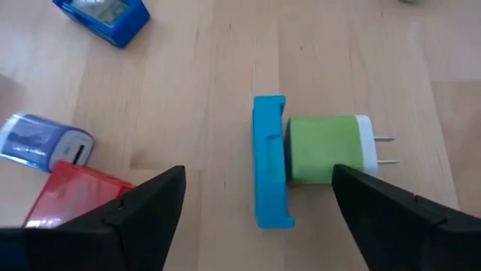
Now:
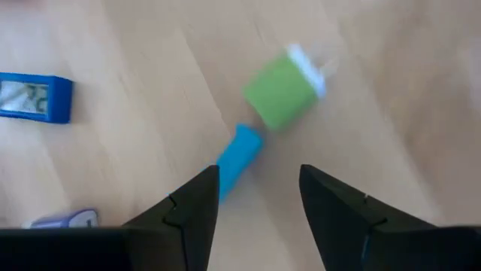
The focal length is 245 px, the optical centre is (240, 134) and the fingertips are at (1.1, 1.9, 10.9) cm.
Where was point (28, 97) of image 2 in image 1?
[102, 3]
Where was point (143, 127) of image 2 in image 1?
[193, 86]
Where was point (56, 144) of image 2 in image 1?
[97, 63]
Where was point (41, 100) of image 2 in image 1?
[112, 13]
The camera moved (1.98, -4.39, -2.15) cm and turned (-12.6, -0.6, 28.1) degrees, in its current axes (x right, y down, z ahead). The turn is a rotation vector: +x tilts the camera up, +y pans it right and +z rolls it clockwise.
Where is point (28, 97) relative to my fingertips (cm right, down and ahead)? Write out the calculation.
Match in image 1: (102, 3)
Lens distortion: small
Without the rotation = (102, 3) rotated by (12.6, 0.6, -28.1) degrees = (25, 23)
Parallax in y = 23 - 97 = -74 px
Pixels from centre = 23 - 134 = -111 px
Depth = (focal length × move down - pixels from centre × move ahead) / parallax = (245 × (-4.39) - (-111) × (-2.15)) / (-74) = (-1075.55 - 238.65) / (-74) = -1314.2 / (-74) = 17.8 cm
Right of the camera ≈ -15.6 cm
Down from the camera ≈ -2.7 cm
From the fingertips = (right, down, depth) - fingertips = (-15.6, -2.7, 17.8) - (1.1, 1.9, 10.9) = (-16.7, -4.6, 6.9) cm
Between the fingers? no
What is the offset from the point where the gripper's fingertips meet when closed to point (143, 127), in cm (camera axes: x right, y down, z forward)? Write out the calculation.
Match in image 1: (193, 86)
Lens distortion: small
Without the rotation = (193, 86) rotated by (12.6, 0.6, -28.1) degrees = (161, 59)
Parallax in y = 59 - 127 = -68 px
Pixels from centre = 59 - 134 = -75 px
Depth = (focal length × move down - pixels from centre × move ahead) / parallax = (245 × (-4.39) - (-75) × (-2.15)) / (-68) = (-1075.55 - 161.25) / (-68) = -1236.8 / (-68) = 18.2 cm
Right of the camera = (x - centre x) × depth / focal length = (143 - 240) × 18.2 / 245 = -7.2 cm
Down from the camera = (y - centre y) × depth / focal length = (127 - 134) × 18.2 / 245 = -0.5 cm
From the fingertips = (right, down, depth) - fingertips = (-7.2, -0.5, 18.2) - (1.1, 1.9, 10.9) = (-8.3, -2.4, 7.3) cm
Between the fingers? no
